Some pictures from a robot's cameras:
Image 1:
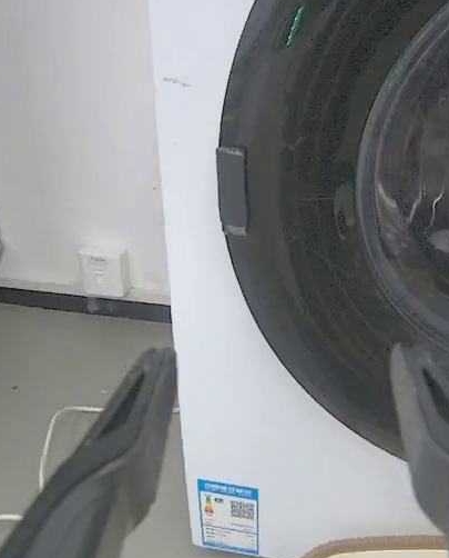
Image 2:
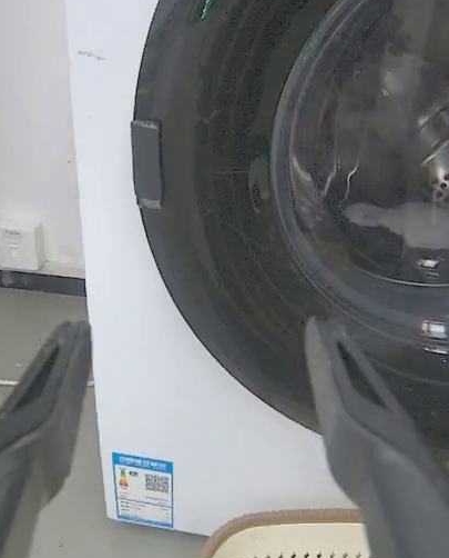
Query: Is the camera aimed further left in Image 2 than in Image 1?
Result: no
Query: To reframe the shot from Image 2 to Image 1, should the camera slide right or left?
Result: left
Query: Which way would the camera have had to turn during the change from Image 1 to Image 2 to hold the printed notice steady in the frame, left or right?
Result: left
